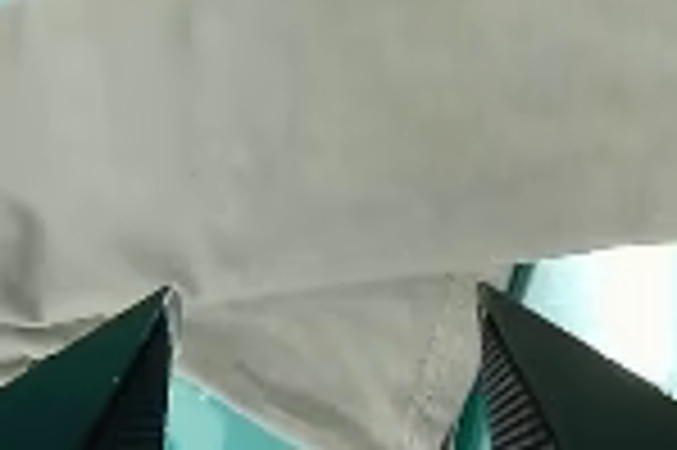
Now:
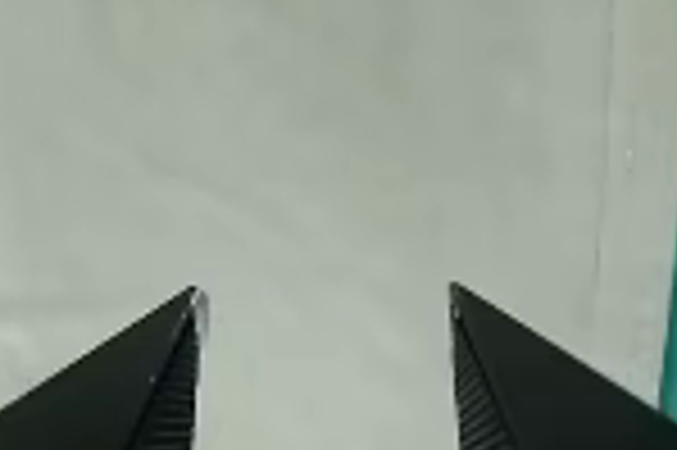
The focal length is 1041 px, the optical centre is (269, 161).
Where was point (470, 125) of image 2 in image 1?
hidden
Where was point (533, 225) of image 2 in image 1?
hidden
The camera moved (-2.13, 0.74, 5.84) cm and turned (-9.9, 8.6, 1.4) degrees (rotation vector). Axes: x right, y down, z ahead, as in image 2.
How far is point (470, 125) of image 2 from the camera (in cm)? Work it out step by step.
Match in image 1: hidden, so can't triangulate
Depth by eye ≈ 28.4 cm
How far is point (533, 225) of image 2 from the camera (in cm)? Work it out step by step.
Match in image 1: hidden, so can't triangulate
Depth by eye ≈ 28.6 cm
